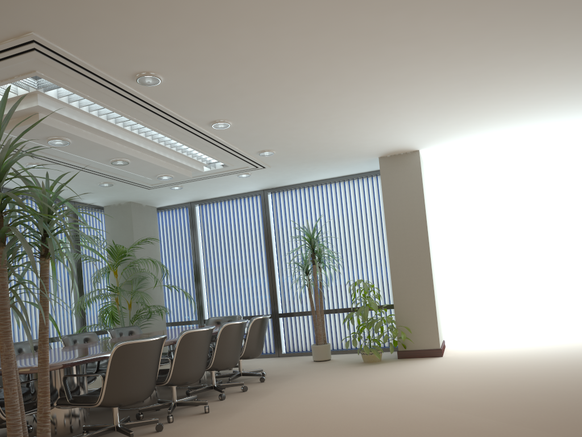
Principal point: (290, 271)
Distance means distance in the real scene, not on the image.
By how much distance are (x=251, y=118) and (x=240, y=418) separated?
3.12 meters

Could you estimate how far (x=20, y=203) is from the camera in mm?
1795

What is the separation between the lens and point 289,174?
817 cm

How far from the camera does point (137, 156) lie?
19.2 ft

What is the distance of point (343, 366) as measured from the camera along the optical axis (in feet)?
23.7

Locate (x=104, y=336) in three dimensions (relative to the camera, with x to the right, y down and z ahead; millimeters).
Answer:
(-3428, 1186, 9202)

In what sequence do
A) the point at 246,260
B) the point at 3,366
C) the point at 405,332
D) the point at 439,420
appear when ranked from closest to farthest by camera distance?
the point at 3,366 → the point at 439,420 → the point at 405,332 → the point at 246,260

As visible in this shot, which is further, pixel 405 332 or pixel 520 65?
pixel 405 332

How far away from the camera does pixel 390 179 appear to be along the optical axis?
753cm

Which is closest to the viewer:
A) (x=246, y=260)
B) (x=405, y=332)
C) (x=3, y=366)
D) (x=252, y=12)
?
(x=3, y=366)

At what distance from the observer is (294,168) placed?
779 centimetres

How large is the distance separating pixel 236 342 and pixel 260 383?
0.94 metres

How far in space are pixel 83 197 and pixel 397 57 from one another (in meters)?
6.05

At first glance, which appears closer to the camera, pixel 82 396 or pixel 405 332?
pixel 82 396

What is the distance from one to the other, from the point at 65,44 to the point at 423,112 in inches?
150

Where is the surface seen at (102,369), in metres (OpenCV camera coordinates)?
(-2.31, 1.18, 6.12)

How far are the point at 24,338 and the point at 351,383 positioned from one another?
16.5 feet

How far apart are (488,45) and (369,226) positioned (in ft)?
14.8

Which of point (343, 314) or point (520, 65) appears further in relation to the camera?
point (343, 314)

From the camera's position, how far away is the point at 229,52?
3945 millimetres

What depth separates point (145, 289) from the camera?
920 cm

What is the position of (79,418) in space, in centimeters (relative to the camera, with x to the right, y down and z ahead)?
(-196, 135, 463)

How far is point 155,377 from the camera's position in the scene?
14.4 ft
